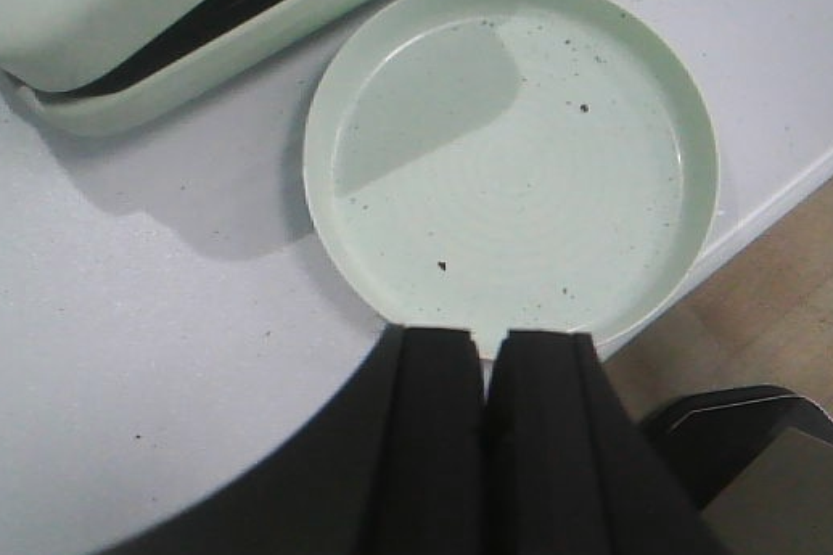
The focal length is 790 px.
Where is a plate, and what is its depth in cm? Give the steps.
Position in the image: (512, 153)
Endpoints: (304, 184), (714, 146)
Size in pixels = √((714 − 304)² + (184 − 146)²) = 412 px
True size ≈ 18.4 cm
Depth = focal length × true size ÷ size in pixels = 790 × 18.4 ÷ 412 = 35.3 cm
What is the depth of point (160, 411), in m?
0.323
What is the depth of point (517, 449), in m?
0.084
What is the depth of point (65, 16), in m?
0.266
